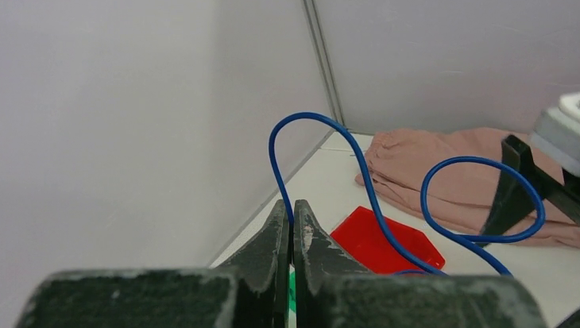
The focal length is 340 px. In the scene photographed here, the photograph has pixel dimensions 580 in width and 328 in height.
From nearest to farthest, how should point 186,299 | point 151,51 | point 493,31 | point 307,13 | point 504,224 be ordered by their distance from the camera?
point 186,299 < point 504,224 < point 151,51 < point 493,31 < point 307,13

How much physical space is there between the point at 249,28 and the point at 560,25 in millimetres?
643

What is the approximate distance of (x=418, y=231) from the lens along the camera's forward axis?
588 mm

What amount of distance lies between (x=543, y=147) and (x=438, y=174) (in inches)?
22.59

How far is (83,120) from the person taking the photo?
22.82 inches

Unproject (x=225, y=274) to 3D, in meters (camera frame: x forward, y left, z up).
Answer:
(0.034, 0.006, -0.011)

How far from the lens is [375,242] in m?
0.688

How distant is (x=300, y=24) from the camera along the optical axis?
93.8 centimetres

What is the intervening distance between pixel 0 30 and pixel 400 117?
89.2cm

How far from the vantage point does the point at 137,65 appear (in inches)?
24.91

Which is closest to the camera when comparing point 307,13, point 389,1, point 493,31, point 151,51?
point 151,51

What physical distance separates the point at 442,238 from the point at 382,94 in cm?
47.9

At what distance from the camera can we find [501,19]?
2.291ft

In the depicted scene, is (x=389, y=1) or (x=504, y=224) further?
(x=389, y=1)

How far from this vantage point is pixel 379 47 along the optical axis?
2.962ft

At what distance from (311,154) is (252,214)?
0.861 feet

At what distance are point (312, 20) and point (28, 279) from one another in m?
0.859

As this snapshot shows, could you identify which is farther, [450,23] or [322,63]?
[322,63]

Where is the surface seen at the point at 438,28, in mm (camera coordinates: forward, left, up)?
(784, -346, 315)

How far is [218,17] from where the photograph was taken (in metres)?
0.744

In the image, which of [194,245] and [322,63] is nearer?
[194,245]

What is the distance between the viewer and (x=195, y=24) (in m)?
0.708

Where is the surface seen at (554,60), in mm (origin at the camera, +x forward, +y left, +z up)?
(686, -544, 212)
